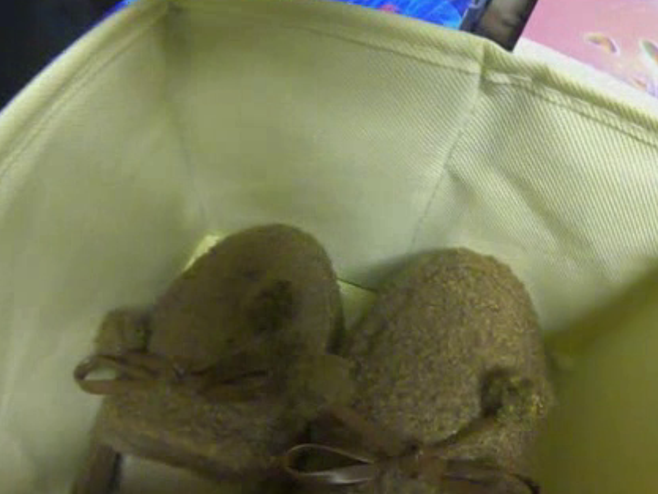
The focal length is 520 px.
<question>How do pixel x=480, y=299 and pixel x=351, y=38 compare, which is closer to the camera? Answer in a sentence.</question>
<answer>Of pixel x=480, y=299 and pixel x=351, y=38, the one in front from the camera's view is pixel x=351, y=38.</answer>
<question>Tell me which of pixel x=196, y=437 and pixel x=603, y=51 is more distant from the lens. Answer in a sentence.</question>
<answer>Given pixel x=196, y=437 and pixel x=603, y=51, the farther one from the lens is pixel x=603, y=51.</answer>
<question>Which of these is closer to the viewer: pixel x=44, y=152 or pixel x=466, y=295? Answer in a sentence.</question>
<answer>Between pixel x=44, y=152 and pixel x=466, y=295, the one closer to the camera is pixel x=44, y=152.</answer>
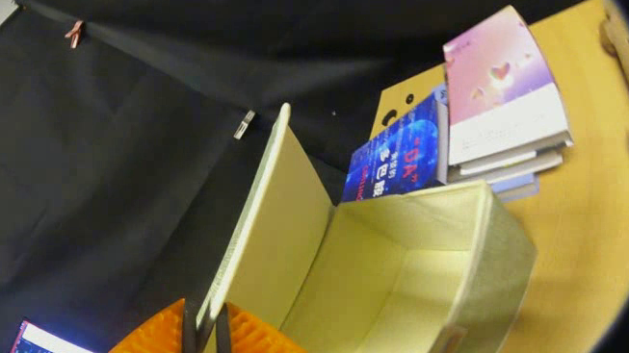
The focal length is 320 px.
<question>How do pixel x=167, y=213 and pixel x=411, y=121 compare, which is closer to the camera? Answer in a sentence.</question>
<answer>Of pixel x=167, y=213 and pixel x=411, y=121, the one in front from the camera's view is pixel x=411, y=121.</answer>
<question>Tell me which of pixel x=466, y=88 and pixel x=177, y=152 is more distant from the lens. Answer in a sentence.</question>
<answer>Given pixel x=466, y=88 and pixel x=177, y=152, the farther one from the lens is pixel x=177, y=152.</answer>
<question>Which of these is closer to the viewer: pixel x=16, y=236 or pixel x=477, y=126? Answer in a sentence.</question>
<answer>Between pixel x=16, y=236 and pixel x=477, y=126, the one closer to the camera is pixel x=477, y=126.</answer>
